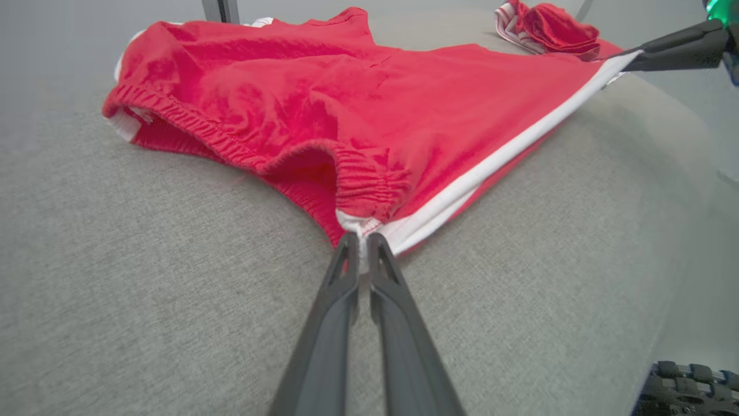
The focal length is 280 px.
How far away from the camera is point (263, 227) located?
153mm

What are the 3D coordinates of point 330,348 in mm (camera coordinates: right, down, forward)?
(-8, 28, 63)

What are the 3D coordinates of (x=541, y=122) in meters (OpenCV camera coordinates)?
(0.135, -0.076, 0.215)

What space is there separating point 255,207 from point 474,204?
138mm

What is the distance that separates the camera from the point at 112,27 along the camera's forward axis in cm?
47.6

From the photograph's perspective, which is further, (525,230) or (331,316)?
(525,230)

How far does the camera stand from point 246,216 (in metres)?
0.156

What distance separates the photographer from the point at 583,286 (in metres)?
0.171

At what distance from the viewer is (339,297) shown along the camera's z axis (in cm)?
7.6

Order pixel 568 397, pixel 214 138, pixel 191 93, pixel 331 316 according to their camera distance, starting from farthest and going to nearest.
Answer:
pixel 191 93 → pixel 214 138 → pixel 568 397 → pixel 331 316

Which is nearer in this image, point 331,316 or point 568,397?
point 331,316

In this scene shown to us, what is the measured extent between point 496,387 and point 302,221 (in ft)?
0.422

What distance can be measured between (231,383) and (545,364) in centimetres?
14.8

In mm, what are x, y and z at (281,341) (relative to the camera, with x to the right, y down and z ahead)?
(-37, 53, 125)

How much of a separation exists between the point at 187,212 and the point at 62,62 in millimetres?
239

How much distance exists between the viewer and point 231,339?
0.398ft

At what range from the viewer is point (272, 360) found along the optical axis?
120 millimetres

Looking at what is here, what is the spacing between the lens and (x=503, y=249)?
174 mm

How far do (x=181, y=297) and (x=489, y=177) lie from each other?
18.6 centimetres

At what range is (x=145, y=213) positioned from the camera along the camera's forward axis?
149mm

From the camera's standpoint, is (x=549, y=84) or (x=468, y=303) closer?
(x=468, y=303)

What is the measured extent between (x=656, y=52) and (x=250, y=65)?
349mm

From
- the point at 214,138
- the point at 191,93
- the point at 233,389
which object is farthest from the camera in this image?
the point at 191,93
